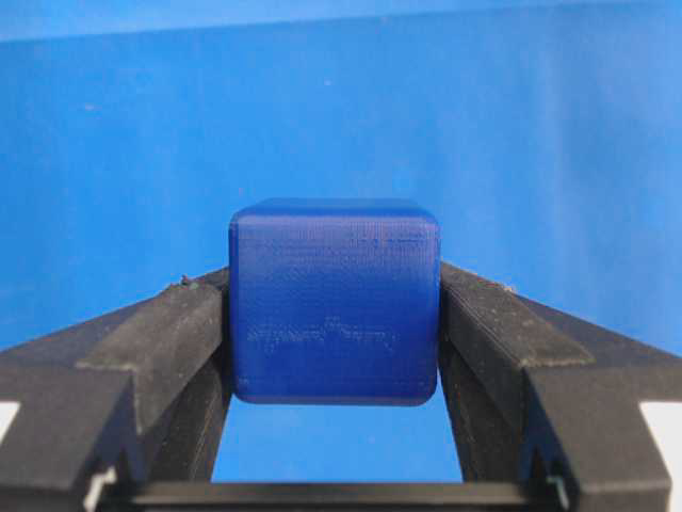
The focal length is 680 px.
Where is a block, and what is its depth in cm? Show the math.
Position in the image: (333, 302)
Edge pixels: (229, 300), (438, 303)
Size in pixels = √((438 - 229)² + (303 - 300)²) = 209 px
Physical size ≈ 4.1 cm
Depth = focal length · physical size / size in pixels = 680 · 4.1 / 209 = 13.3 cm
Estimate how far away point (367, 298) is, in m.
0.134
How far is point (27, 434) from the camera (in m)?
0.090
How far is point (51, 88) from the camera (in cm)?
37.7
